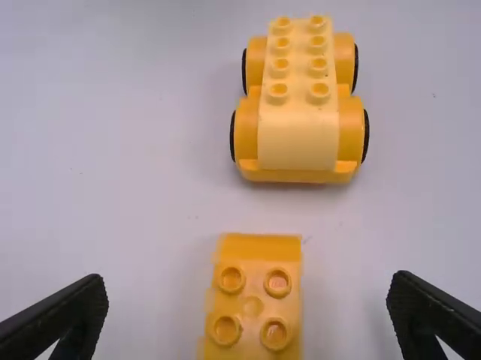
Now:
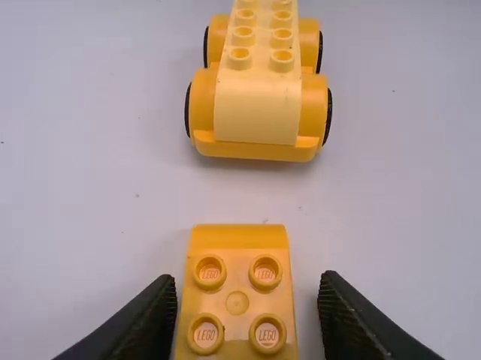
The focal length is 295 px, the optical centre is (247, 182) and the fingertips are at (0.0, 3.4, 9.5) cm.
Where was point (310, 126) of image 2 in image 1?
[348, 150]
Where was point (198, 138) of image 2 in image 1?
[244, 166]
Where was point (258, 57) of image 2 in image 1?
[295, 88]
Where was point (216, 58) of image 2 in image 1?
[254, 81]
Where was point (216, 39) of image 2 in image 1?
[255, 64]
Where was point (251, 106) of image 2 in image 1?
[291, 138]
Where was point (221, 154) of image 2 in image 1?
[264, 179]
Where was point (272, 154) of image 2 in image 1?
[312, 178]
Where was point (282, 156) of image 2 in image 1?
[322, 179]
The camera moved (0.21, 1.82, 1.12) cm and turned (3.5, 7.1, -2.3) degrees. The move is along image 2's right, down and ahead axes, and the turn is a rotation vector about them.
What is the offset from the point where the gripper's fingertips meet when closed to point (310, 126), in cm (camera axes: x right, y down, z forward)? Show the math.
Match in image 1: (348, 150)
Lens distortion: small
Corrected for the turn = (348, 150) rotated by (-3.5, -7.1, 2.3) degrees = (309, 172)
Parallax in y = 172 - 126 = 46 px
Pixels from centre = 172 - 182 = -10 px
Depth = (focal length × move down - pixels from centre × move ahead) / parallax = (295 × 1.82 - (-10) × 1.12) / 46 = (536.9 - (-11.2)) / 46 = 548.1 / 46 = 11.9 cm
Right of the camera = (x - centre x) × depth / focal length = (310 - 247) × 11.9 / 295 = 2.5 cm
Down from the camera = (y - centre y) × depth / focal length = (126 - 182) × 11.9 / 295 = -2.3 cm
Offset = (right, down, depth) - fingertips = (2.5, -2.3, 11.9) - (0.0, 3.4, 9.5) = (2.5, -5.7, 2.4) cm
Between the fingers? no
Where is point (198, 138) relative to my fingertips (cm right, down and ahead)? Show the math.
Match in image 1: (244, 166)
Lens distortion: small
Corrected for the turn = (244, 166) rotated by (-3.5, -7.1, 2.3) degrees = (208, 183)
Parallax in y = 183 - 138 = 45 px
Pixels from centre = 183 - 182 = 1 px
Depth = (focal length × move down - pixels from centre × move ahead) / parallax = (295 × 1.82 - 1 × 1.12) / 45 = (536.9 - 1.12) / 45 = 535.78 / 45 = 11.9 cm
Right of the camera = (x - centre x) × depth / focal length = (198 - 247) × 11.9 / 295 = -2.0 cm
Down from the camera = (y - centre y) × depth / focal length = (138 - 182) × 11.9 / 295 = -1.8 cm
Offset = (right, down, depth) - fingertips = (-2.0, -1.8, 11.9) - (0.0, 3.4, 9.5) = (-2.0, -5.2, 2.4) cm
Between the fingers? no
